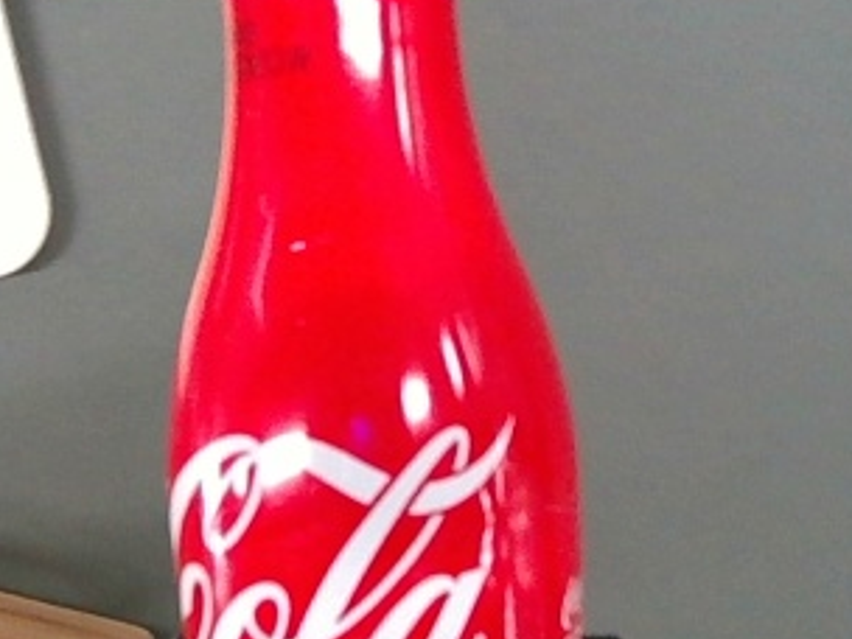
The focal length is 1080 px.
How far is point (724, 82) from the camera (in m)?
0.479
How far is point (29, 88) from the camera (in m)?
0.485
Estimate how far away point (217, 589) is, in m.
0.117
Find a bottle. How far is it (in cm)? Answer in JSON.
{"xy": [374, 402], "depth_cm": 11.1}
